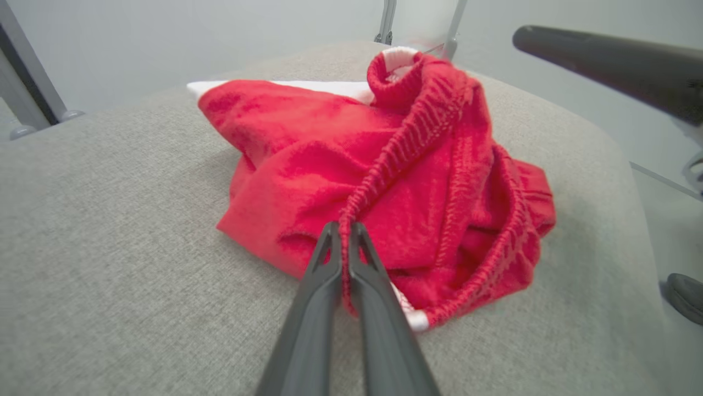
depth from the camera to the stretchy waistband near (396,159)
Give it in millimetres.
~109 millimetres
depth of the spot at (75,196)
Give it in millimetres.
~151 millimetres
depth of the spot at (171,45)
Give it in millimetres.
~527 millimetres
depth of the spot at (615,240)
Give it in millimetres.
~215 millimetres
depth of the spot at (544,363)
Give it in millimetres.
~135 millimetres
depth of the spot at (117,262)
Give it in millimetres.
~124 millimetres
